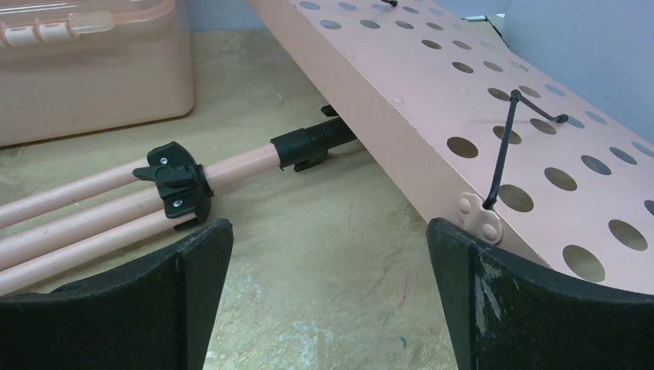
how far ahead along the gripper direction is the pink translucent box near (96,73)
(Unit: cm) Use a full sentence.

In the pointing direction, the distance still to close between the jaws and the pink translucent box near (96,73) is 15.2 cm.

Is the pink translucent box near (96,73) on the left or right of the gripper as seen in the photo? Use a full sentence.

Relative to the end effector, the pink translucent box near (96,73) falls on the left.

